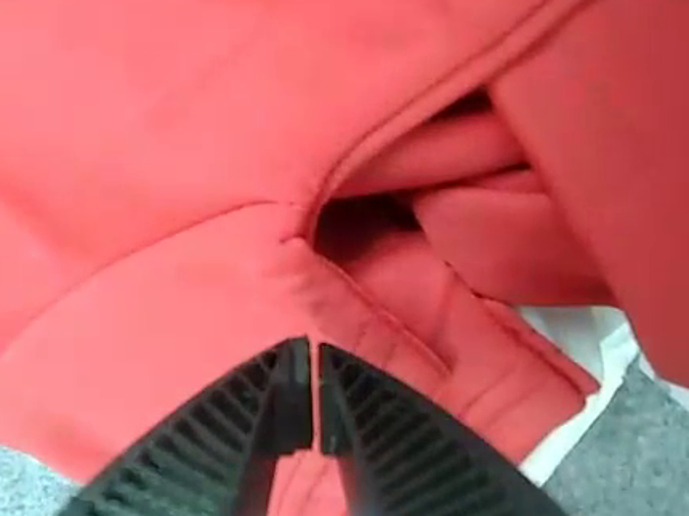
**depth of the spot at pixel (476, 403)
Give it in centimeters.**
about 14.4 cm

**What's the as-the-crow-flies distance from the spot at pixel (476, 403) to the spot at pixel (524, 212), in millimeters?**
about 44 mm

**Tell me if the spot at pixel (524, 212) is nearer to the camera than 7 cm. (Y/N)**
N

